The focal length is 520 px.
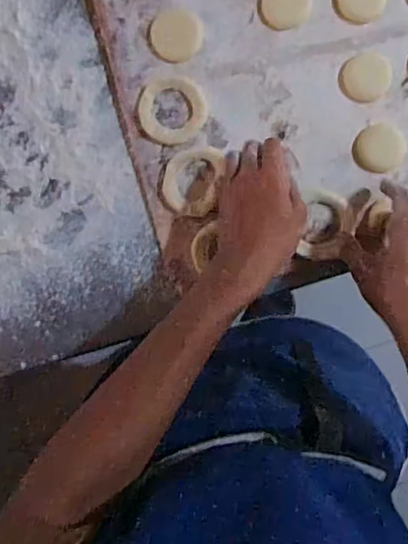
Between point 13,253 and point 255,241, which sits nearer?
point 255,241

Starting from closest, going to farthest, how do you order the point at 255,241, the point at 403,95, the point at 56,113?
the point at 255,241
the point at 403,95
the point at 56,113

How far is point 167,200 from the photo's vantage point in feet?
1.724

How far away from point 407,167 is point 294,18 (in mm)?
188

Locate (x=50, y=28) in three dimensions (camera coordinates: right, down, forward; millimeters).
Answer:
(-153, -248, 543)

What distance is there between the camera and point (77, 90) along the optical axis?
541mm

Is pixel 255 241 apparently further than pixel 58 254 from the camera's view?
No

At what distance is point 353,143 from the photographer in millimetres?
505

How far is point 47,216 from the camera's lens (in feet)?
1.798

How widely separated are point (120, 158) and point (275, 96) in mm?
169

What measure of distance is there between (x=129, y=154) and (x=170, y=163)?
0.145 feet

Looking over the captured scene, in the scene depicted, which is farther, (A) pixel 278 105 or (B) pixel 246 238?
(A) pixel 278 105

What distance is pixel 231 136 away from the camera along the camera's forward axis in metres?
0.513

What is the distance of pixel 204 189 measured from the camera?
519 millimetres

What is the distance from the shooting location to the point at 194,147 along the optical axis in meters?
0.519

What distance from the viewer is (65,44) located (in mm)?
543

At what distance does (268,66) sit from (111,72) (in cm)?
15.8

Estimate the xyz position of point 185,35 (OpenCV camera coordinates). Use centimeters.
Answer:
(-1.8, -23.7, 51.6)

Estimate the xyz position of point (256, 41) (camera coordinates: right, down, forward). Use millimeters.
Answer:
(54, -232, 510)

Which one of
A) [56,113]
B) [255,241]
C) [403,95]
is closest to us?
[255,241]

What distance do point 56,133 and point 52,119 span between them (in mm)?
15

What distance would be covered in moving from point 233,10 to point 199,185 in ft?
0.588

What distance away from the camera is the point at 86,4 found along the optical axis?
0.535m
